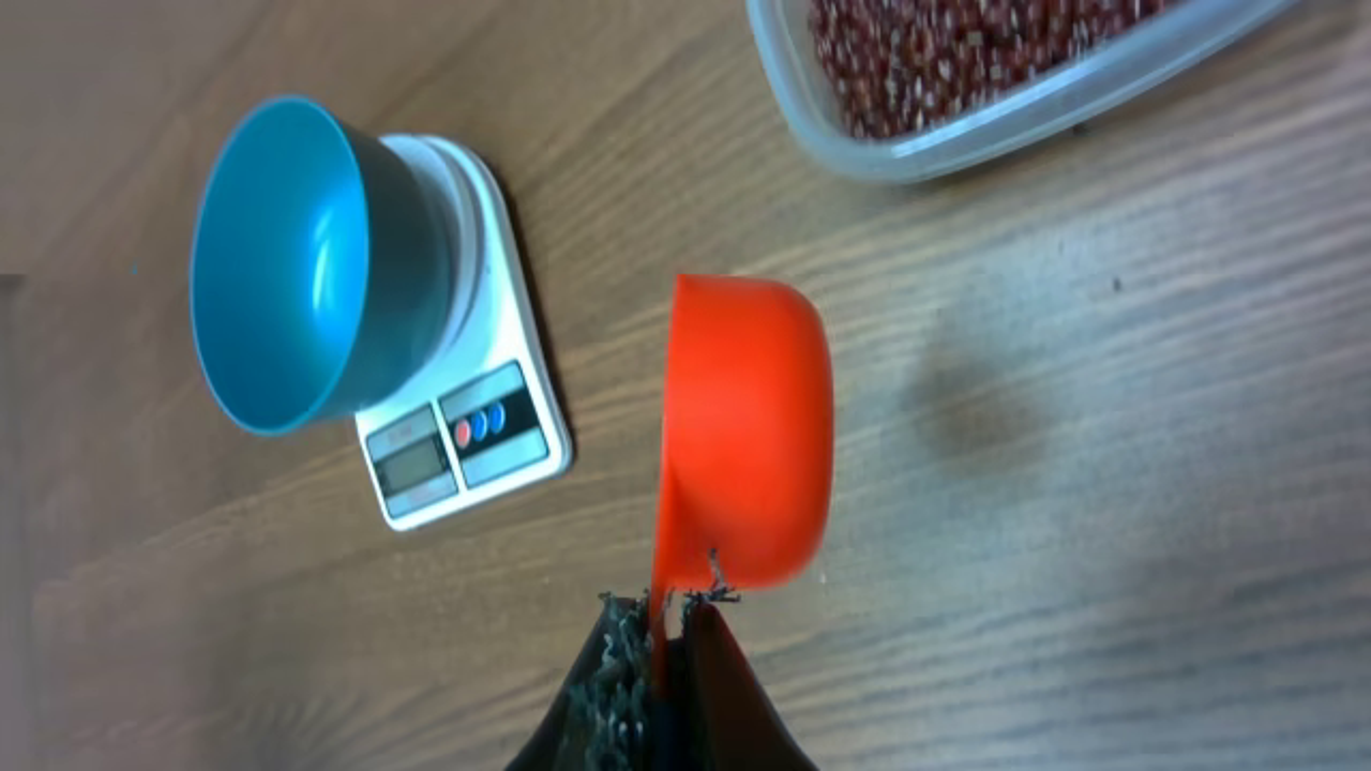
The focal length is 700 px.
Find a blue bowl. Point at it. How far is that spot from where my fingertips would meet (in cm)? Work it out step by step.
Where the fingertips would meet: at (678, 637), depth ≈ 9.5 cm
Blue bowl: at (322, 268), depth ≈ 41.6 cm
Forward = object depth − fingertip depth = 41.6 − 9.5 = 32.1 cm
Right of the fingertips ≈ -21.5 cm
Down from the fingertips ≈ -10.3 cm
Total distance = √(forward² + right² + down²) = √(32.1² + (-21.5)² + (-10.3)²) = 40.0 cm
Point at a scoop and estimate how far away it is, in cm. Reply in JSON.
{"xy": [774, 536], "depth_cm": 10.5}
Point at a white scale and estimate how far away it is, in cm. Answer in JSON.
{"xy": [463, 437], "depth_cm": 38.9}
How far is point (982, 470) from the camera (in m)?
0.26
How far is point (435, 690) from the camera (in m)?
0.42
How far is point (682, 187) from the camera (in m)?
0.34
